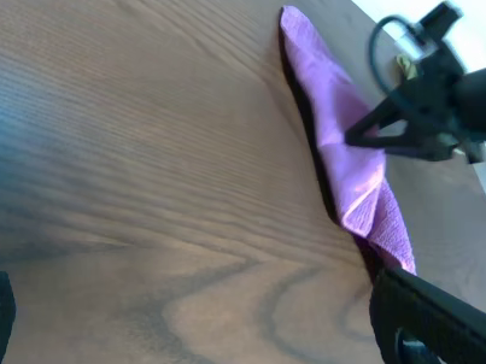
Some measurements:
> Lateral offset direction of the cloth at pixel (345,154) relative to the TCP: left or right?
The answer is right.
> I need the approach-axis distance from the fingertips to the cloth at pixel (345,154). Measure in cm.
27.2 cm more.
